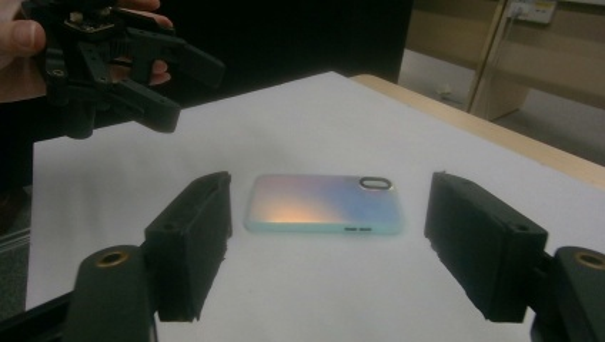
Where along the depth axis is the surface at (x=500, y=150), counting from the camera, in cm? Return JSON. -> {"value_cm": 38.8}
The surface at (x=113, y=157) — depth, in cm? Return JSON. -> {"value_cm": 37.8}
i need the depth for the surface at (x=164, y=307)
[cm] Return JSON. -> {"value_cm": 7.0}
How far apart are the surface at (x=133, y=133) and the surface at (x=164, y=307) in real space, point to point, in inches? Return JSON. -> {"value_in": 16.5}
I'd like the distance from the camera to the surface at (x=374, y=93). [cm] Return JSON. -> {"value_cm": 53.2}
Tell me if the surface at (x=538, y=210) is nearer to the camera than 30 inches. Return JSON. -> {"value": true}
